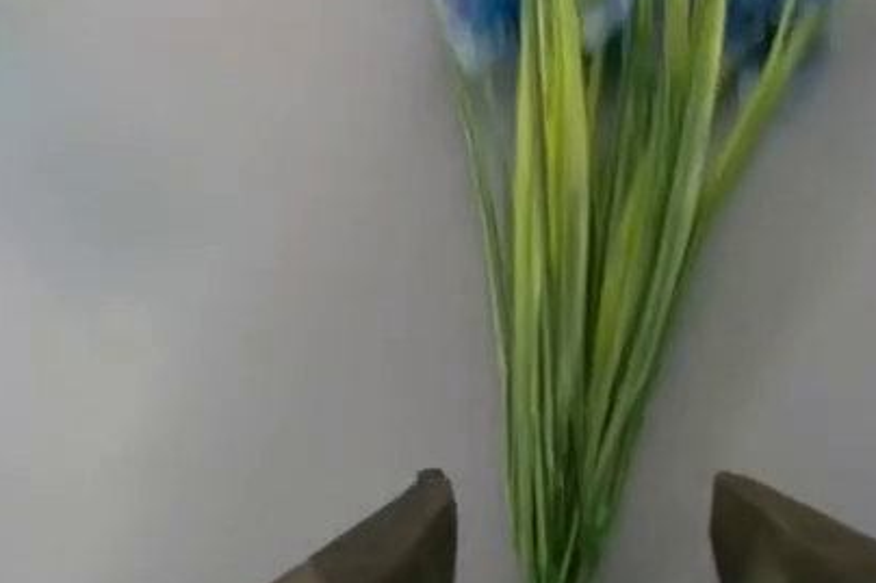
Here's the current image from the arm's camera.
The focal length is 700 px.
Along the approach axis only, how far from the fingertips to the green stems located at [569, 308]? about 1.6 inches
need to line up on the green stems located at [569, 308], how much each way 0.0 inches left and 0.8 inches up
